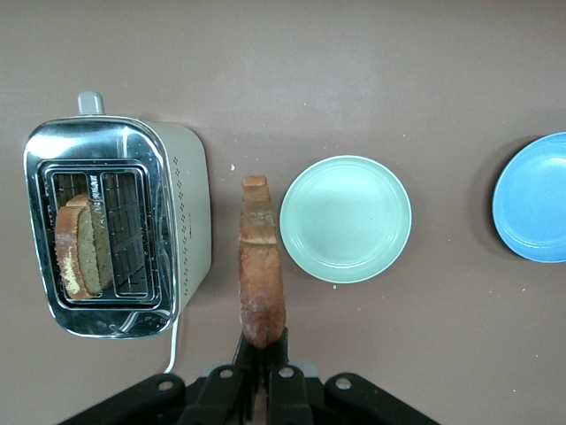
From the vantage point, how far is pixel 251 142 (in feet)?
1.70

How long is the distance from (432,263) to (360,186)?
0.18 m

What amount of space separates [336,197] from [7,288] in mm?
577

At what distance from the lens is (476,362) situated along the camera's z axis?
0.59 m

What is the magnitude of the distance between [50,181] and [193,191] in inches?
5.97

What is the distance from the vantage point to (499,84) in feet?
1.62

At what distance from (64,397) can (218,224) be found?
0.45 m

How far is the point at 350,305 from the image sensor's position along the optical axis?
572 millimetres

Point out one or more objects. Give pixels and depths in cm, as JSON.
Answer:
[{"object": "brown bread slice", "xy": [262, 262], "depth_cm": 14.5}, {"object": "pale green plate", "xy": [346, 220], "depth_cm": 53.3}, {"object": "toaster", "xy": [180, 229], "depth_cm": 38.5}]

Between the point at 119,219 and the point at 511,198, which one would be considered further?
the point at 511,198

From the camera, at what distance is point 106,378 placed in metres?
0.61

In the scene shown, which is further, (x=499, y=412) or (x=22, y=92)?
(x=499, y=412)

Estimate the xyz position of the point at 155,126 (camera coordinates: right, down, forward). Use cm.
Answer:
(-14.2, -9.8, 36.9)

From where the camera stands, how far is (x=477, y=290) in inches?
22.13

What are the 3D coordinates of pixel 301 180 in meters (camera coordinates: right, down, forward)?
(0.022, -0.054, 0.507)

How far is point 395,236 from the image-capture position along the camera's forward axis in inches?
20.78

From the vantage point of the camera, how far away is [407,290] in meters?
0.56

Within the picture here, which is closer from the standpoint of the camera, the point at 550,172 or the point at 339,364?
the point at 550,172
